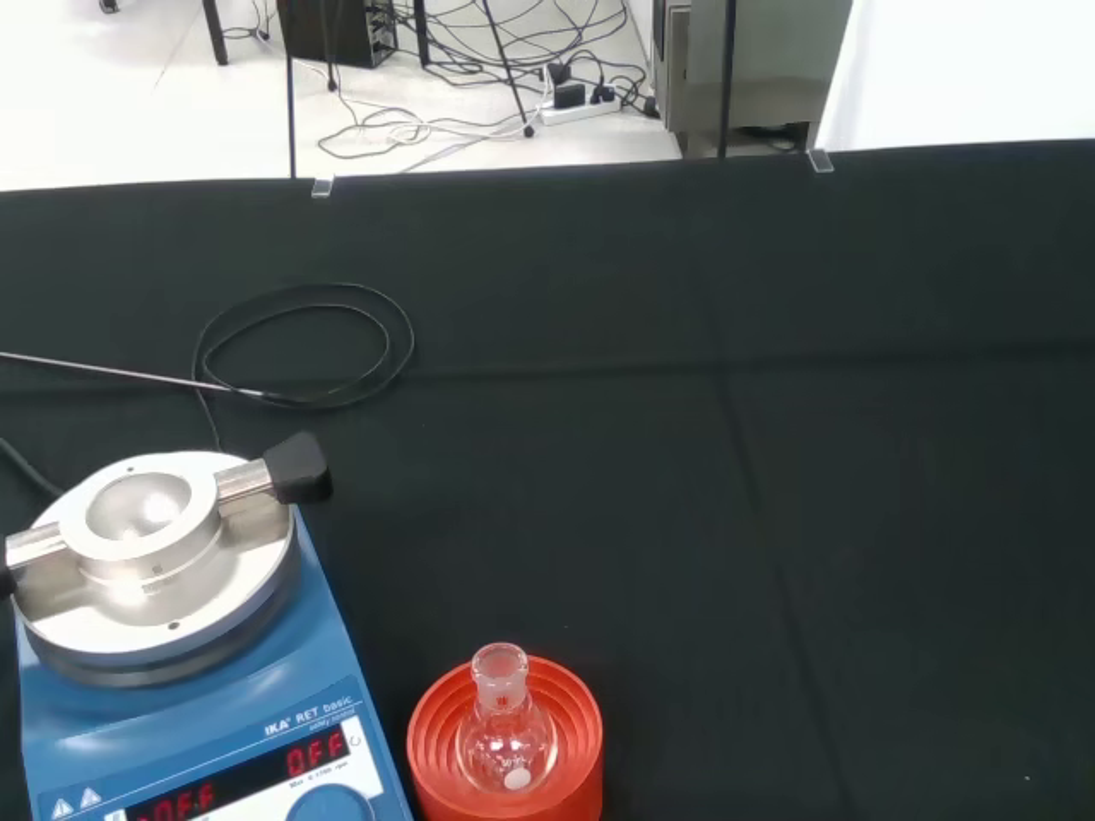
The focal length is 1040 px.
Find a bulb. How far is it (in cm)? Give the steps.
Position in the image: (507, 744)
Endpoints: (464, 718), (550, 718)
Apparent size = 550 - 464 = 86 px
Physical size ≈ 4.2 cm
Depth = focal length * physical size / apparent size = 1040 * 4.2 / 86 = 50.8 cm
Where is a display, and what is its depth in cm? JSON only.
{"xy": [317, 751], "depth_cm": 50.2}
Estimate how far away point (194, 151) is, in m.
2.546
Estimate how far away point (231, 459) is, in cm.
57.9
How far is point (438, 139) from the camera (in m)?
2.619
